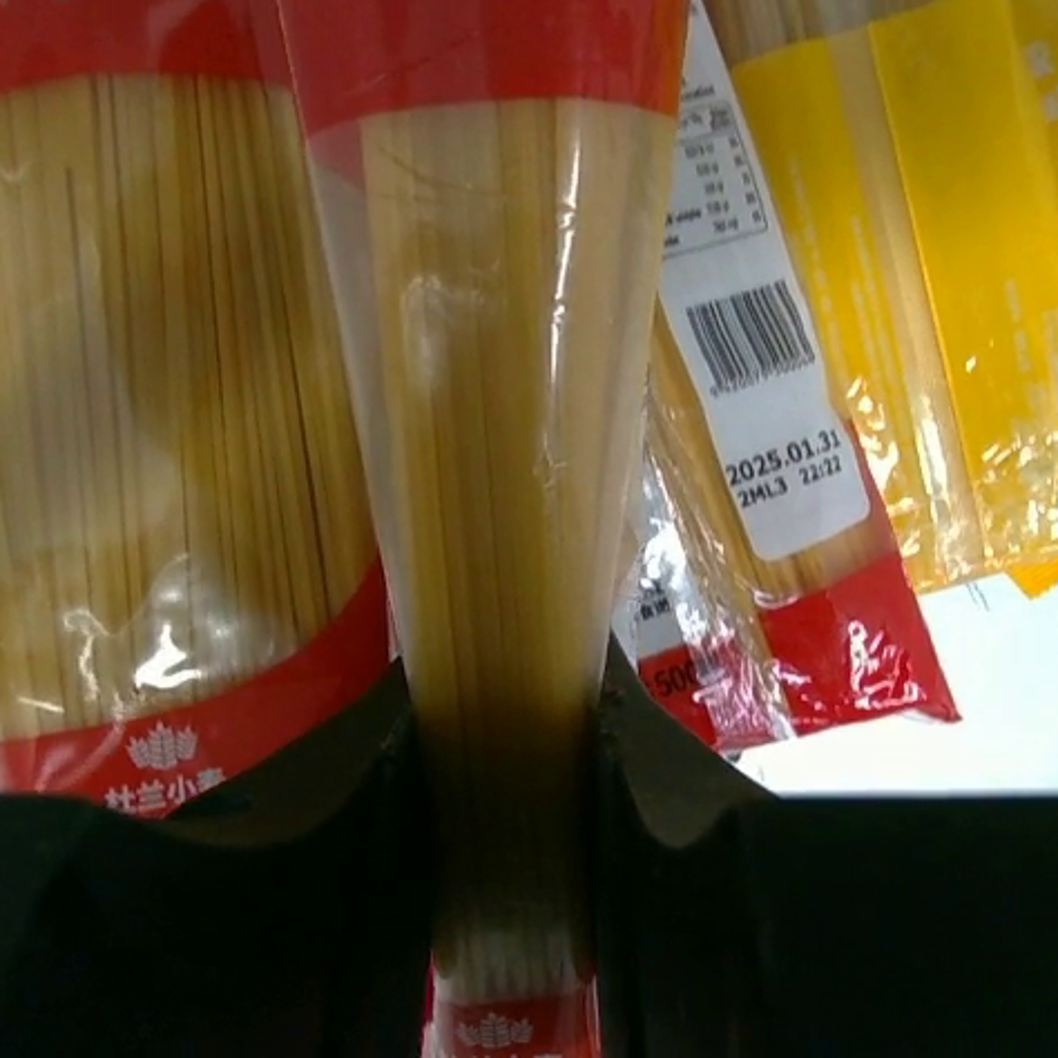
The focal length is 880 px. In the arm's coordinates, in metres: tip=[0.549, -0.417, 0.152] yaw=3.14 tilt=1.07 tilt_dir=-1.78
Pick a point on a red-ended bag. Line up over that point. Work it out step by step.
Red-ended bag: at (487, 434)
Where the gripper would land: (520, 628)
Gap right in the picture: about -0.022 m
Gap up in the picture: about 0.018 m
Picture right, in the arm's axes = (cos(yaw), sin(yaw)) = (cos(3.14), sin(3.14)) = (-1.000, 0.002)
Picture up, in the arm's axes = (-sin(yaw), cos(yaw)) = (-0.002, -1.000)
Move = gap right * picture right + gap up * picture up = -0.022 * (-1.000, 0.002) + 0.018 * (-0.002, -1.000) = (0.022, -0.018) m
Target = tip + move = (0.549, -0.417) + (0.022, -0.018) = (0.571, -0.435) m
Length of the move = sqrt(0.022^2 + (-0.018)^2) = 0.028 m
Lined up before moving (within 0.02 m)? 0.028 >= 0.02, so no
